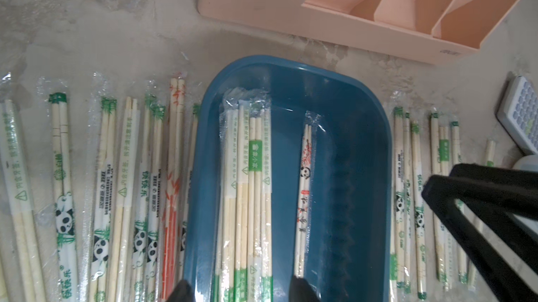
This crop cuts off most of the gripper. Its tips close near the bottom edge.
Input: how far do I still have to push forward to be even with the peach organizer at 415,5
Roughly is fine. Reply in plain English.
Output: 0.24 meters along the approach axis.
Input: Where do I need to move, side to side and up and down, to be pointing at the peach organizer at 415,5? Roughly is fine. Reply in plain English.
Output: That's 0.19 meters to the right and 0.11 meters up.
